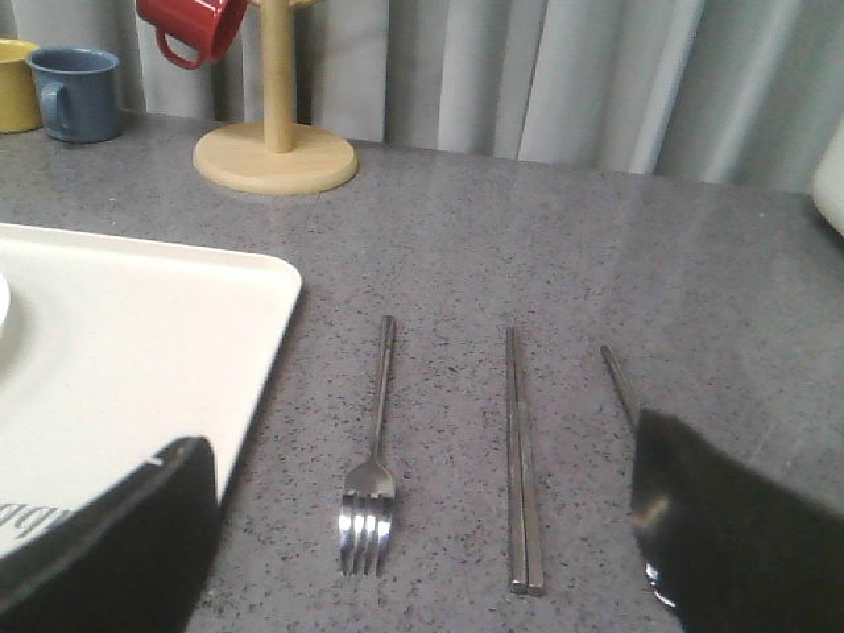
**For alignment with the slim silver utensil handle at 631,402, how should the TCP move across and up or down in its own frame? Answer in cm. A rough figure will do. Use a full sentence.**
It's 12 cm right and 12 cm down in the gripper's frame.

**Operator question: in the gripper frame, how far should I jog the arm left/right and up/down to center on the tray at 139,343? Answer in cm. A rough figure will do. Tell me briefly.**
It's 17 cm left and 9 cm down.

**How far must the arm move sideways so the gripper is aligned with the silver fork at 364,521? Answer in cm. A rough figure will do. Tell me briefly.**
Probably 3 cm left.

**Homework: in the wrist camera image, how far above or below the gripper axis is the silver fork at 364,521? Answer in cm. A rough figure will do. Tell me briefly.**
About 13 cm down.

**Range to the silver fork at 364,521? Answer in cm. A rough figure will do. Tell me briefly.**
About 30 cm.

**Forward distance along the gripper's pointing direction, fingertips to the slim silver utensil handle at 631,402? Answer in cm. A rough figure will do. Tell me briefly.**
24 cm.

